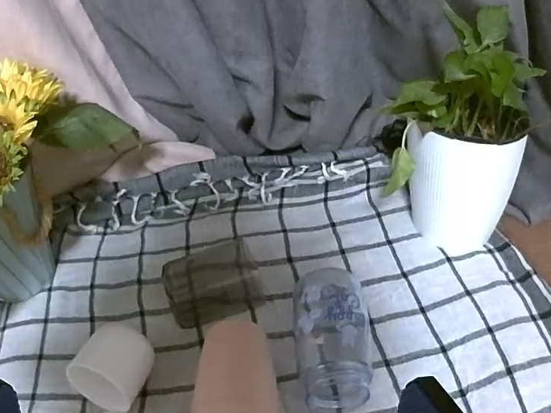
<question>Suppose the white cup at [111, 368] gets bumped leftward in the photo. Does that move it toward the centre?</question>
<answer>No</answer>
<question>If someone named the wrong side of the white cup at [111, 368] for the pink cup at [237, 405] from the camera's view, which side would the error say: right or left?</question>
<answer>Left</answer>
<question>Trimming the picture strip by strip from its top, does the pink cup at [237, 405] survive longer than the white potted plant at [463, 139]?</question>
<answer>Yes</answer>
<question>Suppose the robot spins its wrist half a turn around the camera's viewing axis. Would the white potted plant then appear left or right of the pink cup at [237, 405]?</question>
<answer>Left</answer>
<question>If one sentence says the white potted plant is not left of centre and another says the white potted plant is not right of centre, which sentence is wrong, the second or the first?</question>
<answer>The second</answer>
